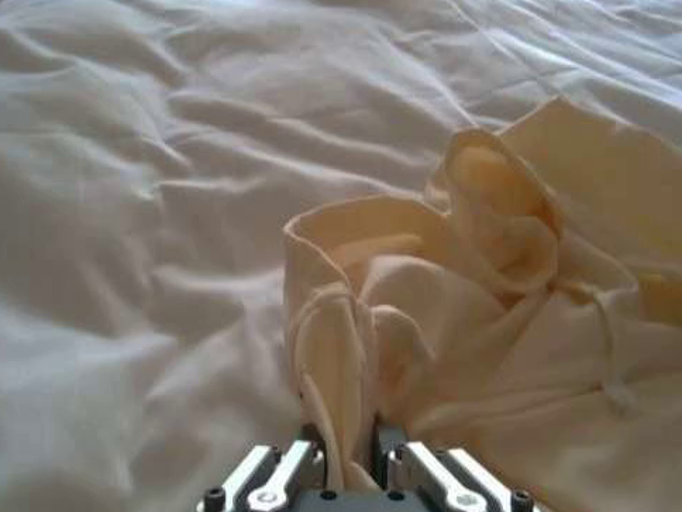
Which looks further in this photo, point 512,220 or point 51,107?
point 51,107

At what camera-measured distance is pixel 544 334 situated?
0.812ft

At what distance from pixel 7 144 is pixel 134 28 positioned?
24.3cm

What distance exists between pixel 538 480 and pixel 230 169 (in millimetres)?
271

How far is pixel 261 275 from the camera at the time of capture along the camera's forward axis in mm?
296

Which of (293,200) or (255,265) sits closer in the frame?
(255,265)

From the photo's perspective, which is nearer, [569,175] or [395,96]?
[569,175]

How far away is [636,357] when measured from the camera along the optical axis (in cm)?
24.7

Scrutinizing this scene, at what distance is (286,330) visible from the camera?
0.24m

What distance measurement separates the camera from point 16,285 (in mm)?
274

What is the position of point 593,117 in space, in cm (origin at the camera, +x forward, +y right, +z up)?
(31.8, 17.2, 7.0)

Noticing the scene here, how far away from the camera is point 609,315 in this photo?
24.9 centimetres

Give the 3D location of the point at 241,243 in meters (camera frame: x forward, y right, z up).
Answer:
(0.314, -0.069, 0.006)

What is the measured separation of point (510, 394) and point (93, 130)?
35.5 cm

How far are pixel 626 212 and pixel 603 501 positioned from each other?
0.16 meters

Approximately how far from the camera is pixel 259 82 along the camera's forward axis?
0.46 m

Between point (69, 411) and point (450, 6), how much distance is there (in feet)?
1.95

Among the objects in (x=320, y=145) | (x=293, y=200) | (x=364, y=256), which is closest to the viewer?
(x=364, y=256)

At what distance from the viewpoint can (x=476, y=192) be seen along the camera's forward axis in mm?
291

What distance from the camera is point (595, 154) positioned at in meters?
0.31

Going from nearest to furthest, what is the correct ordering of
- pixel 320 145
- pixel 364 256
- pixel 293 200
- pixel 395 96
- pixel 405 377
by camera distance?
pixel 405 377 < pixel 364 256 < pixel 293 200 < pixel 320 145 < pixel 395 96

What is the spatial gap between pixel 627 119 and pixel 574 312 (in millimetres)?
243

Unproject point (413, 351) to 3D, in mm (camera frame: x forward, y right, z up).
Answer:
(228, 36, -36)
